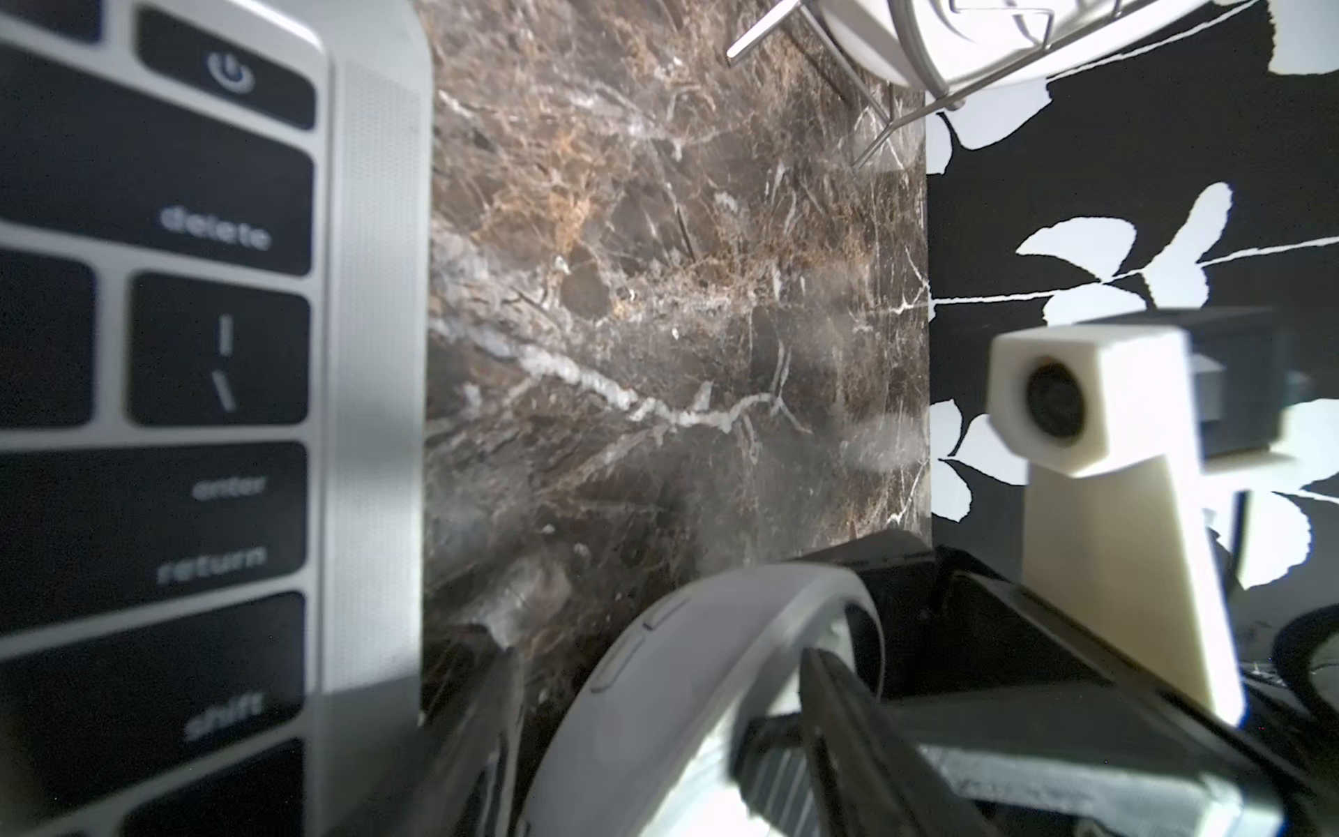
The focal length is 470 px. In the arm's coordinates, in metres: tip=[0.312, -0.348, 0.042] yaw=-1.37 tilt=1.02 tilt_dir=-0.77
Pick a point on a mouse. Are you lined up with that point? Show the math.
Mouse: pixel (688, 695)
Where the gripper would land, going straight down: (564, 635)
Offset right in the picture ~ -0.005 m (measured parallel to the ground, though from here the point appears right of the landing spot)
Offset up in the picture ~ 0.001 m
Picture right, in the arm's axes = (cos(yaw), sin(yaw)) = (cos(-1.37), sin(-1.37)) = (0.199, -0.980)
Picture up, in the arm's axes = (-sin(yaw), cos(yaw)) = (0.980, 0.199)
Move = offset right * picture right + offset up * picture up = -0.005 * (0.199, -0.980) + 0.001 * (0.980, 0.199) = (0.000, 0.005) m
Target = tip + move = (0.312, -0.348) + (0.000, 0.005) = (0.312, -0.343) m
Length of the move = sqrt(0.000**2 + 0.005**2) = 0.005 m
Lined up (within 0.02 m)? 0.005 < 0.02, so yes
